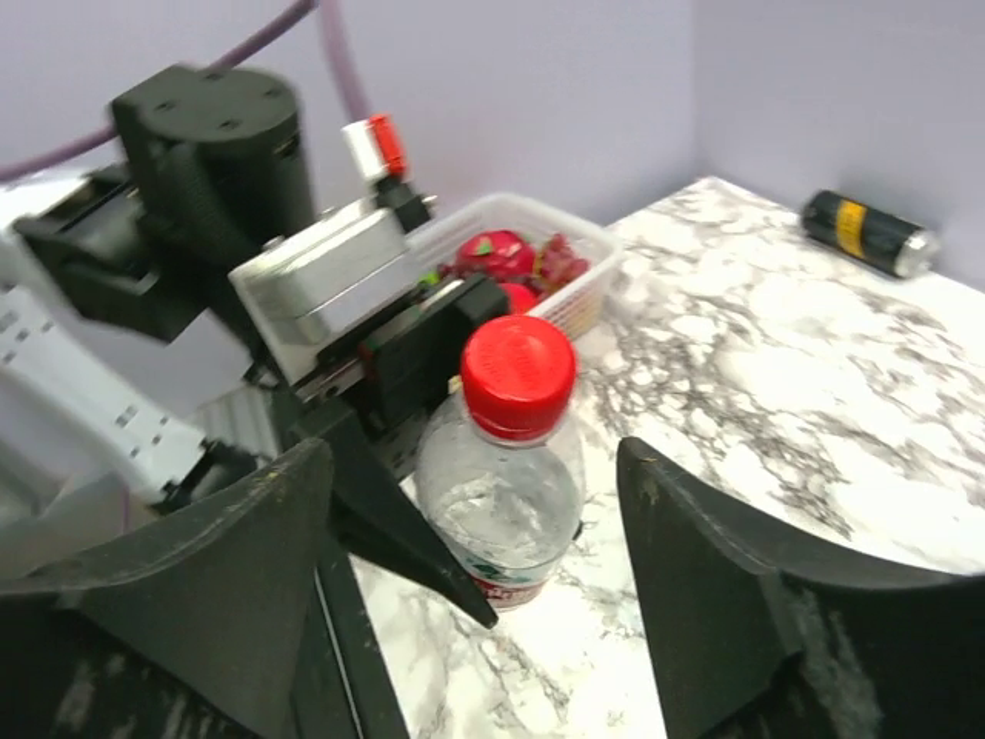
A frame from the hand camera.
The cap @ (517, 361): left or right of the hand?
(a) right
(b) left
(a) right
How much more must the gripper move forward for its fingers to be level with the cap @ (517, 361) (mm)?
23 millimetres
